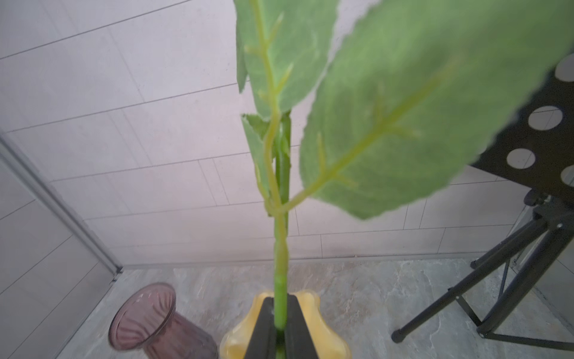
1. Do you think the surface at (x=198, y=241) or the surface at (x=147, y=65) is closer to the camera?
surface at (x=147, y=65)
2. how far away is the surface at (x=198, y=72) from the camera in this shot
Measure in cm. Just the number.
36.9
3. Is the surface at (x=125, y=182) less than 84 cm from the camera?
yes
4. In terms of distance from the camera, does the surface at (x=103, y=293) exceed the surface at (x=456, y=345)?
yes
